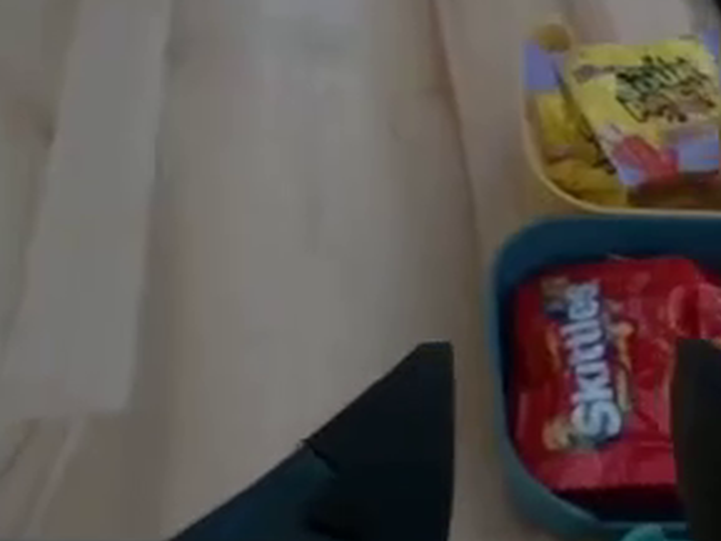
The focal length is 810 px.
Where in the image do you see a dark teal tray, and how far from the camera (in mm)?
(515, 392), 270 mm

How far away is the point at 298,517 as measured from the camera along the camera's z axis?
0.210 ft

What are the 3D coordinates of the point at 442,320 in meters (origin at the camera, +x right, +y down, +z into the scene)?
(0.034, 0.020, 0.325)

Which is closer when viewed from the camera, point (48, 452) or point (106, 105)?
point (48, 452)

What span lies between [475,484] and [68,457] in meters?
0.142

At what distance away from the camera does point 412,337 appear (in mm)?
322

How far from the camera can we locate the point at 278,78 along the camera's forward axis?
15.66 inches

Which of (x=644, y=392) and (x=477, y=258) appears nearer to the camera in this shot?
(x=644, y=392)

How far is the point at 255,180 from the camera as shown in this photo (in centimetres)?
36.4

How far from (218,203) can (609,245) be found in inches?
6.63

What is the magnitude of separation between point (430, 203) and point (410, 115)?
0.053 m

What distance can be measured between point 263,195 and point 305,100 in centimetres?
5.9

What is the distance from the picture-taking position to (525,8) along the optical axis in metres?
0.424

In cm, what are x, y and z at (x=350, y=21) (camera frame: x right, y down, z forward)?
(-0.4, -12.9, 41.8)

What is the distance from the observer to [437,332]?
12.70 inches

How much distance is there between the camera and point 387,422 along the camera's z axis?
8.1cm

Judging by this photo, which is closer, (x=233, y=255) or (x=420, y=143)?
(x=233, y=255)

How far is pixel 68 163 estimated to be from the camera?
0.370 m
